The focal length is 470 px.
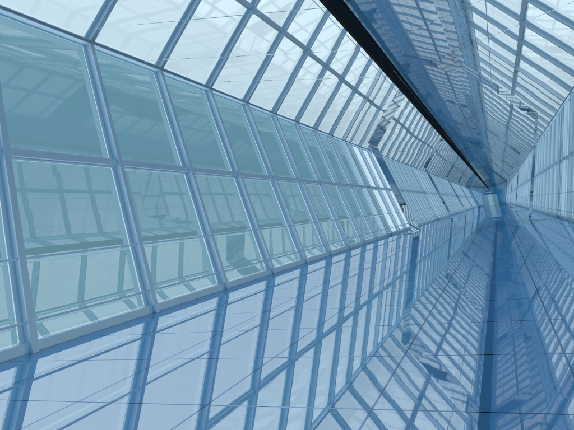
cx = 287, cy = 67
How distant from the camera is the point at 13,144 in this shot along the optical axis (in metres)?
50.8

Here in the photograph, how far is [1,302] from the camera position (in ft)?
151

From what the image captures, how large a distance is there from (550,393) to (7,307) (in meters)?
56.2

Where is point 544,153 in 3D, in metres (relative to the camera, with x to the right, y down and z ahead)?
(10.71, 3.60, 19.73)

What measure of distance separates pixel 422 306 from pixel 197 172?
5738mm

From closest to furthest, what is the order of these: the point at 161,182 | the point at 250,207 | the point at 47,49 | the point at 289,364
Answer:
the point at 289,364 → the point at 250,207 → the point at 161,182 → the point at 47,49

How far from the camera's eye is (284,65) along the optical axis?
930 centimetres

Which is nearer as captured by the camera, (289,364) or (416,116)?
(289,364)

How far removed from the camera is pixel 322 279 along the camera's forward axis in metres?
8.19

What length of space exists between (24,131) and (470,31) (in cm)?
5345

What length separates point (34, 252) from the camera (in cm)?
4683

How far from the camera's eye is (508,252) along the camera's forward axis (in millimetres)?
8907

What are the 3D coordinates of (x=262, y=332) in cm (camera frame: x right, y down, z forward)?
(-24, 258, 462)

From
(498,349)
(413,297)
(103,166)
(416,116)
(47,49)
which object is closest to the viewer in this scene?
(498,349)

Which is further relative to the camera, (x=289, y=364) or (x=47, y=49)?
(x=47, y=49)

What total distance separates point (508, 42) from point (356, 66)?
3.32 meters

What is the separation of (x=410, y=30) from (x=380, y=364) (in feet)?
17.2

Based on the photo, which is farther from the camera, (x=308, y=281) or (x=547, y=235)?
(x=547, y=235)

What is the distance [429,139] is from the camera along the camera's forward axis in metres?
20.0

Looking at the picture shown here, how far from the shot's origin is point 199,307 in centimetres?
667

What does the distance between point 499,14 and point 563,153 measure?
13.9m

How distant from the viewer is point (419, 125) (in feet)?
52.9

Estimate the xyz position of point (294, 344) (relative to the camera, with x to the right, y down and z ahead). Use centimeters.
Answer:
(6, 235, 402)
